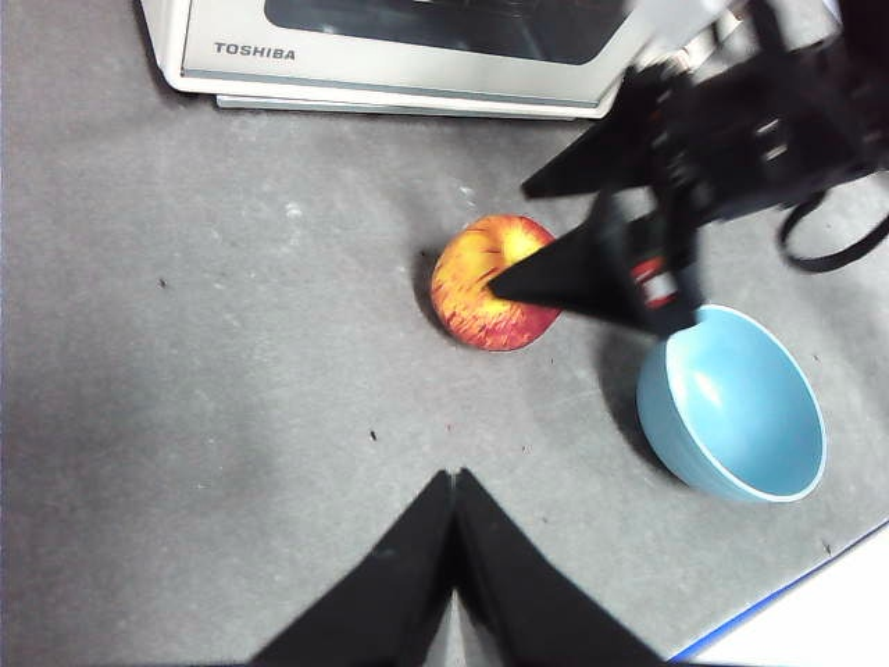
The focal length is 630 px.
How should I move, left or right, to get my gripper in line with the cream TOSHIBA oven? left
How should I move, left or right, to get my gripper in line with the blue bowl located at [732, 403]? right
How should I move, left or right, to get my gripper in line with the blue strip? right
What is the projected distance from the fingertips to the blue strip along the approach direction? around 7.3 in
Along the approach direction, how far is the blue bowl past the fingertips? around 11.1 in
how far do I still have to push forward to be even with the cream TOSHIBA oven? around 11.7 in
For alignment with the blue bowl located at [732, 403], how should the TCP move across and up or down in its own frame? 7.4 in right, 4.9 in down
